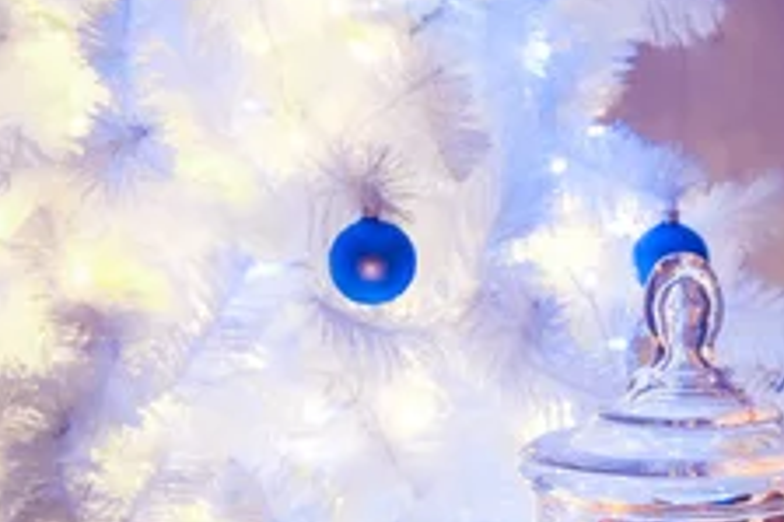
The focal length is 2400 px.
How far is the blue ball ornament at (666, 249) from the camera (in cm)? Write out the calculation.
Edge pixels: (633, 267), (704, 241)
Actual span ≈ 5.8 cm
Apparent span = √((704 - 633)² + (267 - 241)²) = 76 px
Distance = focal length · actual span / apparent span = 2400 · 5.8 / 76 = 183.2 cm
